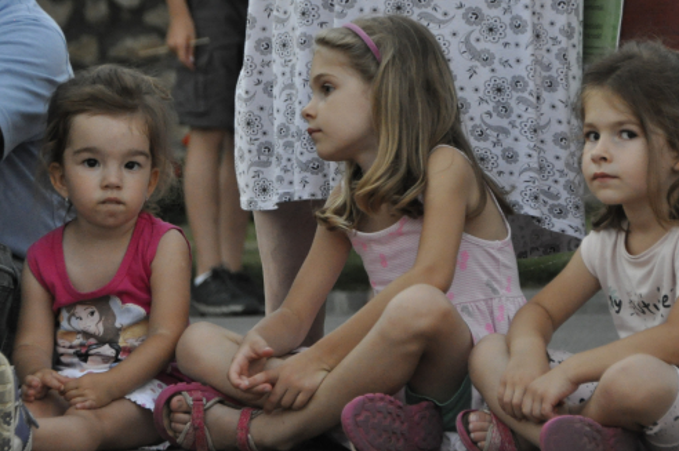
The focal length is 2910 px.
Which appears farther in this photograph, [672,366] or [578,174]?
[578,174]

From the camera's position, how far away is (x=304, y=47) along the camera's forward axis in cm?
720

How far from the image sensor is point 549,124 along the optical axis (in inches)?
282

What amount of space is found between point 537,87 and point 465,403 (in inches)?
41.1

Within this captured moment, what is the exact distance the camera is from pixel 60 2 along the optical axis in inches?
793

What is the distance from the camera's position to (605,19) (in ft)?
23.7

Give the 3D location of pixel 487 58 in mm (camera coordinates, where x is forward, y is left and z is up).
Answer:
(7065, -360, 406)

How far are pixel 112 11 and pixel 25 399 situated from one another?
555 inches

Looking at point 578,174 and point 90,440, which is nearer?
point 90,440

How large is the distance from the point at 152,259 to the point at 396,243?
0.56 m

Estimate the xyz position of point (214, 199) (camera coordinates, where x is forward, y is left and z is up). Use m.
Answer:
(10.95, 0.47, 0.10)

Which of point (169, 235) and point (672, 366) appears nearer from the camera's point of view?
point (672, 366)

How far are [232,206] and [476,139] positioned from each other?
4.13 metres

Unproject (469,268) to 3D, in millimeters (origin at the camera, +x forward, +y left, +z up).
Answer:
(6691, -300, -98)

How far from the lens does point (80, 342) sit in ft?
21.6

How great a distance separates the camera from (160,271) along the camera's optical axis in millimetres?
6611

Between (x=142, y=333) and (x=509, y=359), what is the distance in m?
1.02

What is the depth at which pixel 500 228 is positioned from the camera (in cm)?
677

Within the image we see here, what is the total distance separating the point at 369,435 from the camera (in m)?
5.93

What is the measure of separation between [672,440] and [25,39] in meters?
1.91

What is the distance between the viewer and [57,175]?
22.3 feet
